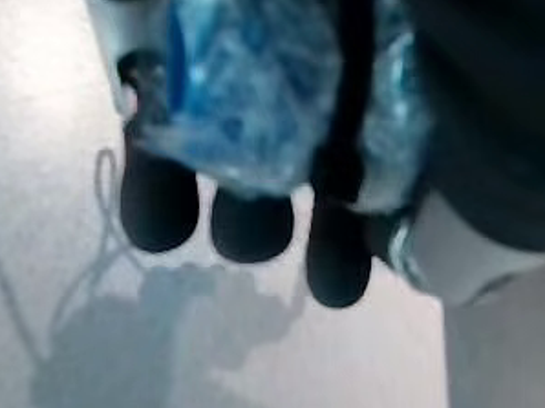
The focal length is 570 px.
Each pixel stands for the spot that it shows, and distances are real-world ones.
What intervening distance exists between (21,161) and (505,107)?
0.385 m

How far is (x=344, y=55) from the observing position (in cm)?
9.2

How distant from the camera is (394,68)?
90mm

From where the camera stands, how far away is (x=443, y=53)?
0.251 ft

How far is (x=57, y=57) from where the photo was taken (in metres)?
0.418

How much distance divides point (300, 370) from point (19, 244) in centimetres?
22.0

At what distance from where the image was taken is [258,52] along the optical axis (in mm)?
89

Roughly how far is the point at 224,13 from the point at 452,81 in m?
0.034

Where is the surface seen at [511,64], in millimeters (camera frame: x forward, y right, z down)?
(67, 27, -16)

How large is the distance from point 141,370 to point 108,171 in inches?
5.62

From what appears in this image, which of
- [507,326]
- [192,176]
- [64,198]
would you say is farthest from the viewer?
[507,326]

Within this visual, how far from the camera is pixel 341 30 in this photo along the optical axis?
0.092 meters

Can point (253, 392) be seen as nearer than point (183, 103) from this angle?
No

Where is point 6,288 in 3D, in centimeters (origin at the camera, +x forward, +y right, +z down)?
(39.2, -17.6, 5.8)

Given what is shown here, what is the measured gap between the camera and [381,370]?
46.1cm

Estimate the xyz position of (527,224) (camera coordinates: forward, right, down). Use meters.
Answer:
(0.085, 0.039, 0.003)

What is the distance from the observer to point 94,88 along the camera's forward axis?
0.421 m

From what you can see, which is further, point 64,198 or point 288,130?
point 64,198

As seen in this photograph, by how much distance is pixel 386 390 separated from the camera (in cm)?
46.2

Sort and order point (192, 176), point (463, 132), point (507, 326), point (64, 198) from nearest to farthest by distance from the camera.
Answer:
point (463, 132) < point (192, 176) < point (64, 198) < point (507, 326)

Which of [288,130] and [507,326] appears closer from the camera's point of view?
[288,130]

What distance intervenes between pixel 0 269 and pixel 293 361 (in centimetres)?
21.5

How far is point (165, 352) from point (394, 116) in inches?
14.14
